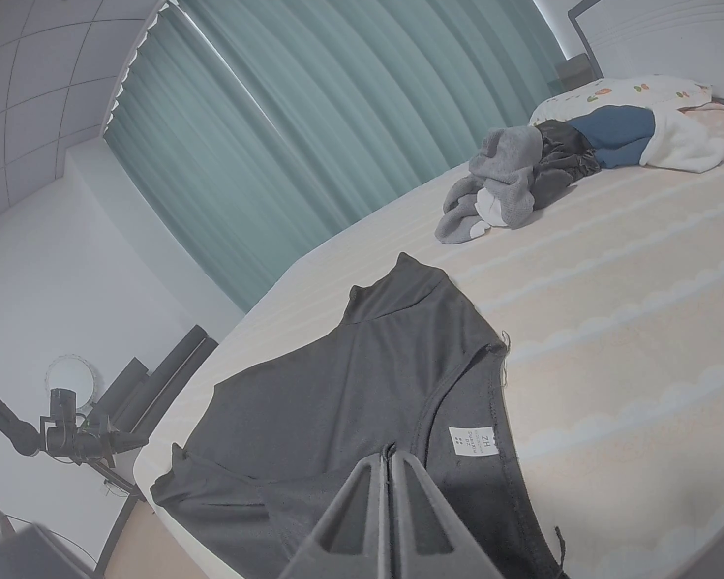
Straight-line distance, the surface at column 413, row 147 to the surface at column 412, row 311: 144 cm.
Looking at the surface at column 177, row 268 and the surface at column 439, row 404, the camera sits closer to the surface at column 439, row 404.
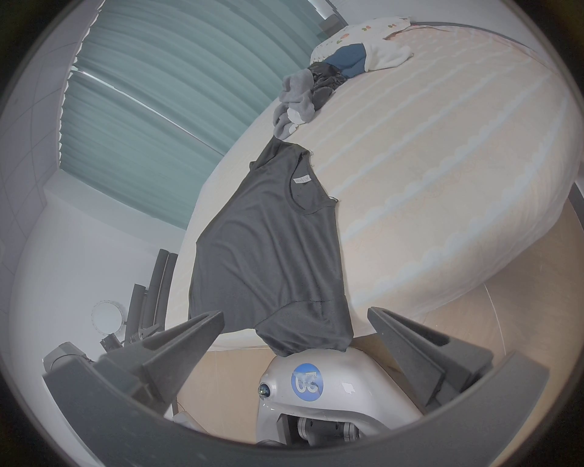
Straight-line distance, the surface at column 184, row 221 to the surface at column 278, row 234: 266 cm.
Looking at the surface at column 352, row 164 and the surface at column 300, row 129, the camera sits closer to the surface at column 352, row 164.
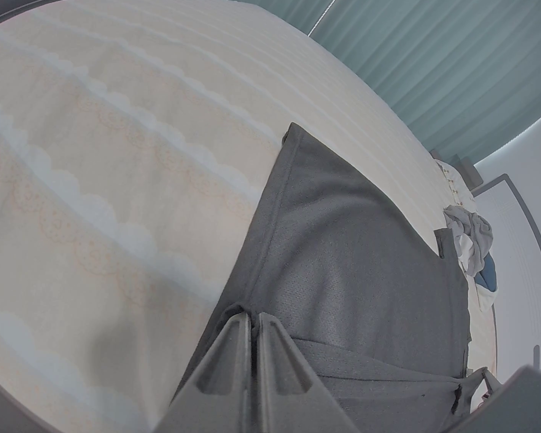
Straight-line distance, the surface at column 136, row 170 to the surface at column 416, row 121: 185 cm.
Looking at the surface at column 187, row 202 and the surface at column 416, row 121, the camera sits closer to the surface at column 187, row 202.
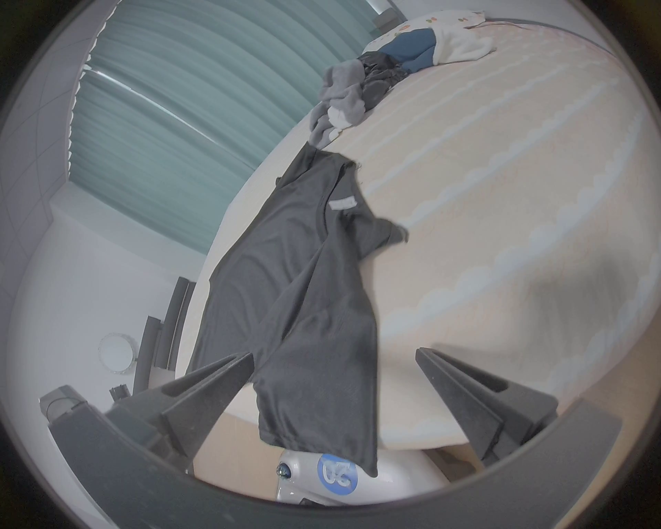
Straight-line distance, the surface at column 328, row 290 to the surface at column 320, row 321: 3 cm.
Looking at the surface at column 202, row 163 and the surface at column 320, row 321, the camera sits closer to the surface at column 320, row 321.
